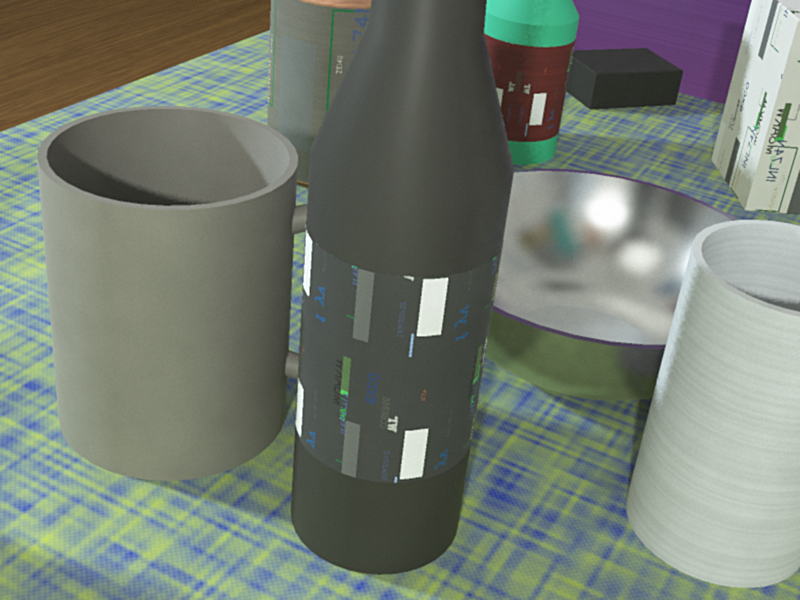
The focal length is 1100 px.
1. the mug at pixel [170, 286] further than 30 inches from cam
no
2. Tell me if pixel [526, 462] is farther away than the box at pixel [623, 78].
no
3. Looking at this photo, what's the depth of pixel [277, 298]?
15.3 inches
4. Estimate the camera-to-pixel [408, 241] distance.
11.9 inches
